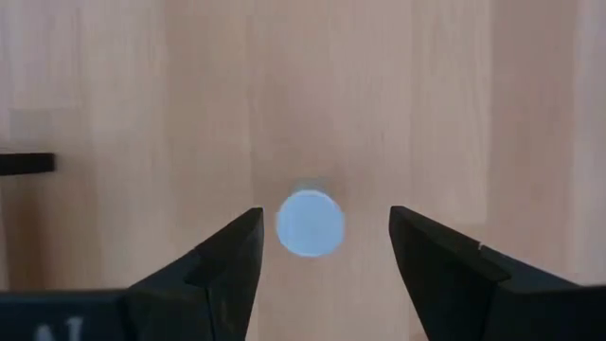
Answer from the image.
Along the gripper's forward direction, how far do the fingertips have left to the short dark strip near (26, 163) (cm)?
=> 6.0 cm
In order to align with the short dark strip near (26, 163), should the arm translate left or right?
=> Left
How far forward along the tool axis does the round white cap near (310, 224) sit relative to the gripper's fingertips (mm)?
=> 9 mm
